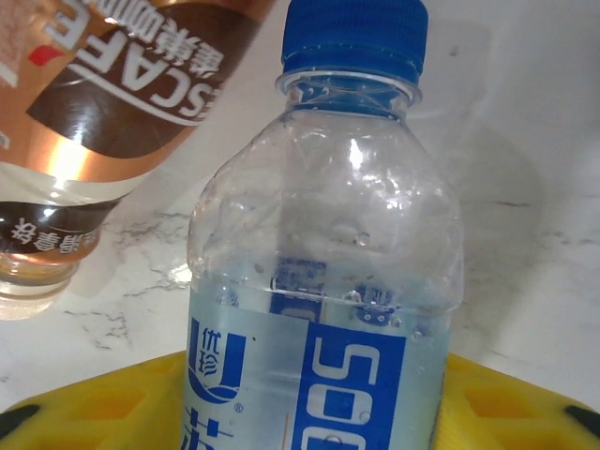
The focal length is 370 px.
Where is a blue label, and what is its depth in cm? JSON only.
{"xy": [351, 367], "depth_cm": 6.3}
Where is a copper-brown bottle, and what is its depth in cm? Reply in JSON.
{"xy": [109, 82], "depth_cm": 8.0}
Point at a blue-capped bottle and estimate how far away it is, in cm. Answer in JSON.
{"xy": [325, 241], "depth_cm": 6.7}
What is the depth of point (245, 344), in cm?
6.5
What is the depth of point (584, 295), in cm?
10.5
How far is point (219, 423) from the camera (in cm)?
6.7
